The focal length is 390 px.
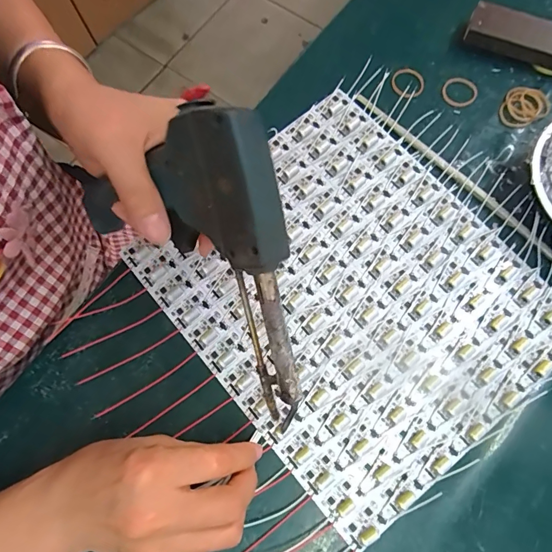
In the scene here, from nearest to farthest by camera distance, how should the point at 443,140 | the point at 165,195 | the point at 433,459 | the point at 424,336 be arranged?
the point at 165,195 < the point at 433,459 < the point at 424,336 < the point at 443,140

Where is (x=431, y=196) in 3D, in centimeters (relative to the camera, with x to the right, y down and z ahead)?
(12.9, -6.4, 32.9)

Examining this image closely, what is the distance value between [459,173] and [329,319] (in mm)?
166

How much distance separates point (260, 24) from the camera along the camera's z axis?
1390 mm

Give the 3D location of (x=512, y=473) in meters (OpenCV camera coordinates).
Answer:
(0.167, 0.140, 0.261)

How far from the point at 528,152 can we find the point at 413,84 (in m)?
0.117

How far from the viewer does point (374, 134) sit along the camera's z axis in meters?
0.355

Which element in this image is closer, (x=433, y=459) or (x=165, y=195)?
(x=165, y=195)

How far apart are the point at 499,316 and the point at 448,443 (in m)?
0.104

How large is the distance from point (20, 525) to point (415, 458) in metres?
0.251

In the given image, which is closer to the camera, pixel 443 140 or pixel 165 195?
pixel 165 195

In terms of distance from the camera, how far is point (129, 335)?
309mm

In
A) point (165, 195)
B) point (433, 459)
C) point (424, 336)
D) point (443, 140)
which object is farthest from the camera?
point (443, 140)

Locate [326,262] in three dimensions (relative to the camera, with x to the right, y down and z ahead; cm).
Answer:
(4.1, -0.9, 32.0)

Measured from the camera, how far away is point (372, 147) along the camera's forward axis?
350 mm

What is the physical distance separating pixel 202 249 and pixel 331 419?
15.2cm

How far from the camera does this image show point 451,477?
0.258 meters

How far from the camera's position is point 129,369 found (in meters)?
0.301

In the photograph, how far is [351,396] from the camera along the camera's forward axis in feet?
0.933

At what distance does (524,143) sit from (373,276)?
18.6cm

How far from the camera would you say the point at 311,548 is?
255 mm

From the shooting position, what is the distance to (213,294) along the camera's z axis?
0.317 m

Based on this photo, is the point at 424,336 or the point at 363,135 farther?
the point at 363,135
